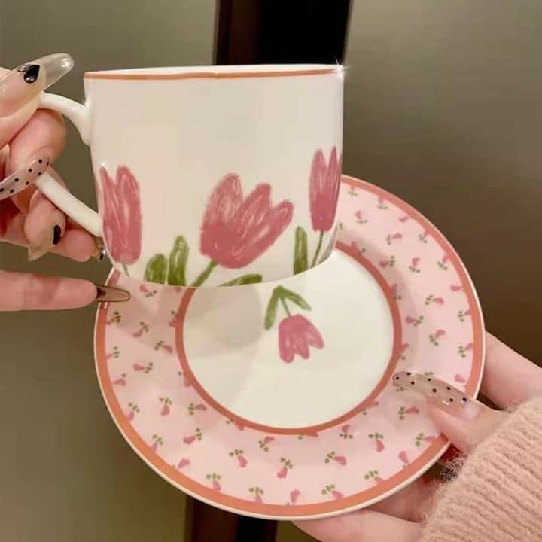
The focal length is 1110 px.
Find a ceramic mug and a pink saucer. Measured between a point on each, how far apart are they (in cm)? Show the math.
Ceramic mug: at (209, 168), depth ≈ 35.2 cm
Pink saucer: at (296, 369), depth ≈ 43.6 cm
Gap across the image ≈ 7.7 cm
Depth gap = 43.6 - 35.2 = 8.4 cm
Distance = √(gap across the image² + depth gap²) = √(7.7² + 8.4²) = 11.4 cm
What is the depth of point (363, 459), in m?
0.410
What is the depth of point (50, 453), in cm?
52.9
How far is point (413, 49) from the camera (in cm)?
51.1
